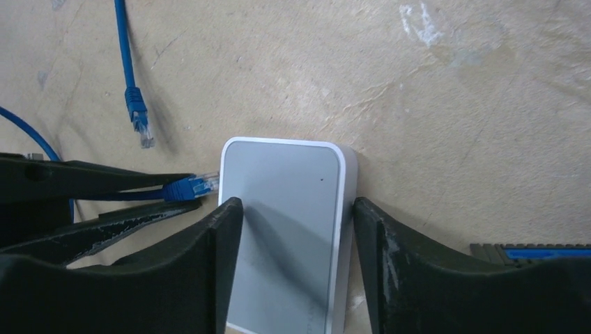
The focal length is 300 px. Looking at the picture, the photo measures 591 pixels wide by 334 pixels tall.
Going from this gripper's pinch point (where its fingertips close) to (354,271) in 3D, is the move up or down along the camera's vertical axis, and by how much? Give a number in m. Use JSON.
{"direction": "down", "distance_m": 0.026}

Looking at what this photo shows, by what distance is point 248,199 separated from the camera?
0.507 ft

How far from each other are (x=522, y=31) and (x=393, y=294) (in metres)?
0.118

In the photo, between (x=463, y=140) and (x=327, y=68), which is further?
(x=327, y=68)

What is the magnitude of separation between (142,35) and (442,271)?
0.796ft

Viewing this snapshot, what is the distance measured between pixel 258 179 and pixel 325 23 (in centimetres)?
8.9

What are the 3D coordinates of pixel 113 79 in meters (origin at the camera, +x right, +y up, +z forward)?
(-0.146, 0.072, 0.234)

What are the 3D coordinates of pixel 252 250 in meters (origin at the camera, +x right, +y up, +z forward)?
(-0.025, -0.041, 0.154)

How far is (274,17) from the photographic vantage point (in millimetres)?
172

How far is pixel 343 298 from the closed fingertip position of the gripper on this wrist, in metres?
0.044

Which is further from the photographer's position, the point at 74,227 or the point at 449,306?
the point at 74,227

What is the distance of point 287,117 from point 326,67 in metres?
0.034

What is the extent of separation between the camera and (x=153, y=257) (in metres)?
0.086

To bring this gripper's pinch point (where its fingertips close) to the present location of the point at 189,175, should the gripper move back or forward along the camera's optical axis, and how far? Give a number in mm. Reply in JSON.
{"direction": "forward", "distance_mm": 40}

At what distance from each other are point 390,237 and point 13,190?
15.5 cm

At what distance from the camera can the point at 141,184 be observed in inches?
6.66

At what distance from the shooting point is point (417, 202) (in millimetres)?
142

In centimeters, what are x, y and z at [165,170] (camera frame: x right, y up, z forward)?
(-9.5, 0.0, 21.2)

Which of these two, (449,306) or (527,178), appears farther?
(527,178)

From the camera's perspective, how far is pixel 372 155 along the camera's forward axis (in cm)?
15.0

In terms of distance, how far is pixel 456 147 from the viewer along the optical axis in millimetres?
134

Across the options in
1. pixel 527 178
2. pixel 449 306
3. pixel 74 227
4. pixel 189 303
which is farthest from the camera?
pixel 74 227

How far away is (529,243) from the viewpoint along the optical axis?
4.86 inches

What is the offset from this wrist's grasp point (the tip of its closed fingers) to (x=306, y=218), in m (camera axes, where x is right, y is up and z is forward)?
(0.004, 0.004, -0.008)

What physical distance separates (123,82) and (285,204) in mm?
174

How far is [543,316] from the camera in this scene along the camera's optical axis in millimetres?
48

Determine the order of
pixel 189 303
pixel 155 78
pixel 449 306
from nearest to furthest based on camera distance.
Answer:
pixel 449 306 → pixel 189 303 → pixel 155 78
